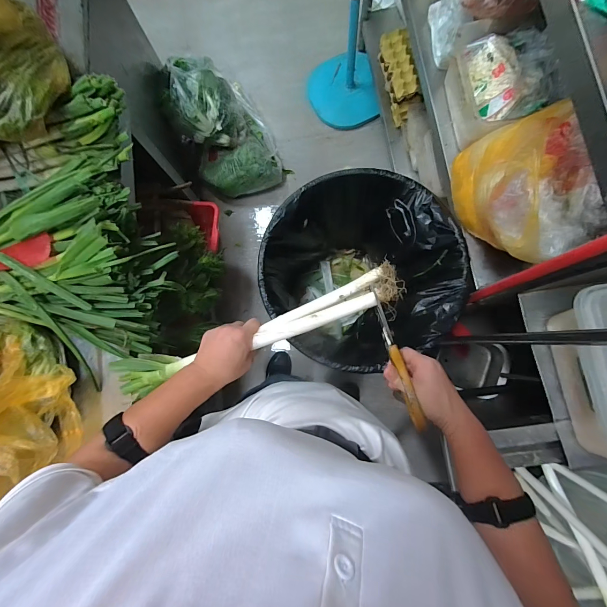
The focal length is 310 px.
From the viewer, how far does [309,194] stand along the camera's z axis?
770 mm

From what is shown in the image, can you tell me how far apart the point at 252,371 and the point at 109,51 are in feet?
4.104

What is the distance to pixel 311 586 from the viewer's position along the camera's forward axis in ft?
0.529

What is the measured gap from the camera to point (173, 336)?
3.363 ft

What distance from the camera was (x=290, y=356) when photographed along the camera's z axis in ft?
4.861

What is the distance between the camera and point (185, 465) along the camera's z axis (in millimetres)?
209

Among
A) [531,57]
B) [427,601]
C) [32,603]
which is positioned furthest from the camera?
[531,57]

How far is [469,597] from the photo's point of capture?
17.9 cm

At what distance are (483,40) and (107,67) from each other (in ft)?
3.464

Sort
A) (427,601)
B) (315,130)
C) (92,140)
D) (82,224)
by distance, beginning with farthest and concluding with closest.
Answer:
(315,130) → (92,140) → (82,224) → (427,601)

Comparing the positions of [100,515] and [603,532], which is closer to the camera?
[100,515]

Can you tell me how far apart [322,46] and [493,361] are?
6.563 feet

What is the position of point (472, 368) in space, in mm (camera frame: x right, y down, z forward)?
(758, 293, 1390)

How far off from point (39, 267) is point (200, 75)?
1118mm

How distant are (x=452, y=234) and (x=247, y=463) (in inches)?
27.57

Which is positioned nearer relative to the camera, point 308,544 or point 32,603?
point 32,603

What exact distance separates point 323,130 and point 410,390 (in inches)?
64.78

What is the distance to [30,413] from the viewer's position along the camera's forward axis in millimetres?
549

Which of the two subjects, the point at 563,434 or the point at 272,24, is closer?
the point at 563,434

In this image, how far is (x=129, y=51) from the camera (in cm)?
106.4

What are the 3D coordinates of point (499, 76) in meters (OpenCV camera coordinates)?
(0.498, -0.577, 0.783)

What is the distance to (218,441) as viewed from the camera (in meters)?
0.227

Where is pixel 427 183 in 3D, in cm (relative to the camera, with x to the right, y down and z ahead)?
(44.7, -43.4, 111.6)
